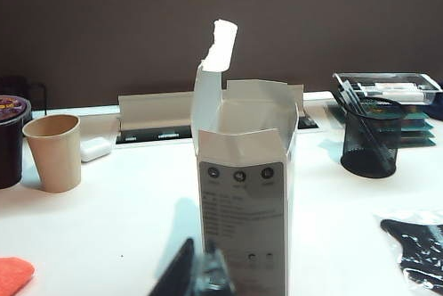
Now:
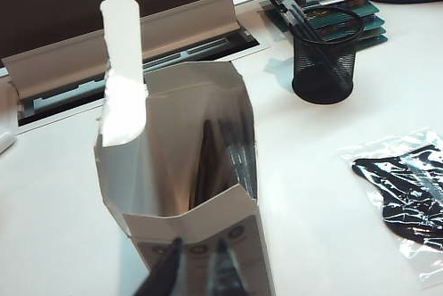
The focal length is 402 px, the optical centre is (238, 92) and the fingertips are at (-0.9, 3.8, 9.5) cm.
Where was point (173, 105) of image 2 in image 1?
[241, 111]
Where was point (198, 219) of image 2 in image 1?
[245, 145]
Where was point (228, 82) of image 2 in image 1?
[284, 103]
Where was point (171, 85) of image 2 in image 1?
[243, 95]
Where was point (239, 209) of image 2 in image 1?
[273, 152]
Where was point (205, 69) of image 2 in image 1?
[269, 88]
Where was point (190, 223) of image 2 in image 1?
[240, 146]
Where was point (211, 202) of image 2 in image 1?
[257, 134]
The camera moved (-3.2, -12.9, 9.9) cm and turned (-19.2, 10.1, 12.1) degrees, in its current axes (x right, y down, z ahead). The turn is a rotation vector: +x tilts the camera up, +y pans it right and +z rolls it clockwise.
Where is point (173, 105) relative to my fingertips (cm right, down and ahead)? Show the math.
Match in image 1: (241, 111)
Lens distortion: small
Corrected for the turn = (241, 111) rotated by (19.2, -10.1, -12.1) degrees = (157, -20)
Disparity in y = -20 - 105 = -125 px
Pixels from centre = -20 - 92 = -112 px
Depth = (focal length · move down - pixels from centre · move ahead) / disparity = (402 · (-12.9) - (-112) · 9.9) / (-125) = (-5185.8 - (-1108.8)) / (-125) = -4077 / (-125) = 32.6 cm
Right of the camera = (x - centre x) · depth / focal length = (173 - 238) · 32.6 / 402 = -5.3 cm
Down from the camera = (y - centre y) · depth / focal length = (105 - 92) · 32.6 / 402 = 1.1 cm
Offset = (right, down, depth) - fingertips = (-5.3, 1.1, 32.6) - (-0.9, 3.8, 9.5) = (-4.4, -2.7, 23.1) cm
If I closed now, would that point be between the fingertips? no
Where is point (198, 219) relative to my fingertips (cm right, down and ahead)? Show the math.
Match in image 1: (245, 145)
Lens distortion: small
Corrected for the turn = (245, 145) rotated by (19.2, -10.1, -12.1) degrees = (170, 14)
Disparity in y = 14 - 219 = -205 px
Pixels from centre = 14 - 92 = -78 px
Depth = (focal length · move down - pixels from centre · move ahead) / disparity = (402 · (-12.9) - (-78) · 9.9) / (-205) = (-5185.8 - (-772.2)) / (-205) = -4413.6 / (-205) = 21.5 cm
Right of the camera = (x - centre x) · depth / focal length = (198 - 238) · 21.5 / 402 = -2.1 cm
Down from the camera = (y - centre y) · depth / focal length = (219 - 92) · 21.5 / 402 = 6.8 cm
Offset = (right, down, depth) - fingertips = (-2.1, 6.8, 21.5) - (-0.9, 3.8, 9.5) = (-1.2, 3.0, 12.0) cm
If I closed now, would that point be between the fingertips? no
